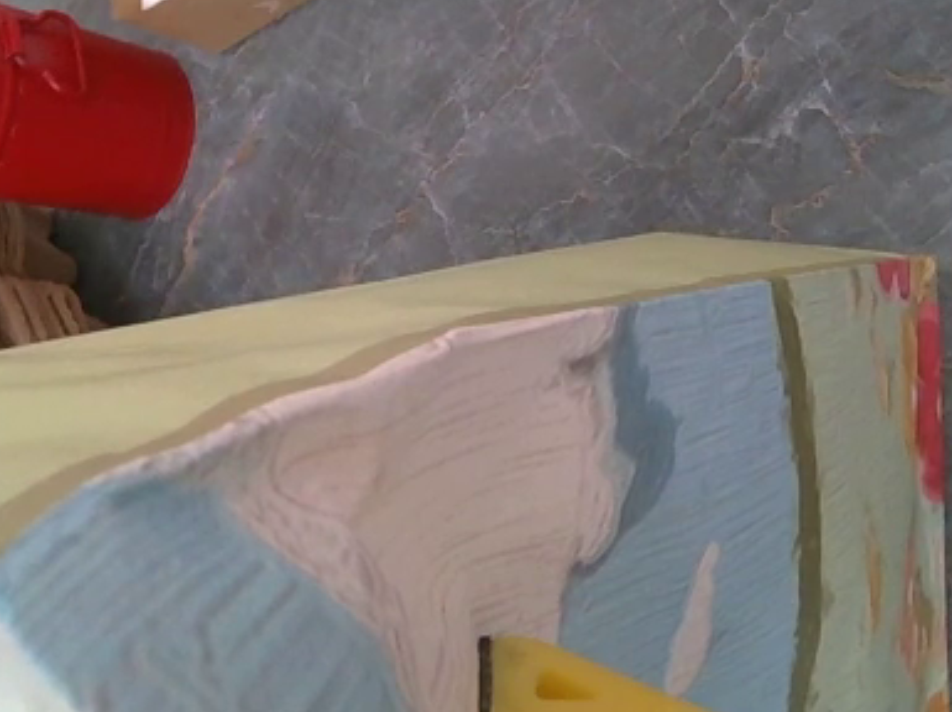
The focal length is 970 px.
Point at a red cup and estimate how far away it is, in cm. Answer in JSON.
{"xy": [75, 117], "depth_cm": 44.0}
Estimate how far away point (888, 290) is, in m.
0.221
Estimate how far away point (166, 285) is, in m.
0.502
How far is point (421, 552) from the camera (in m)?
0.082
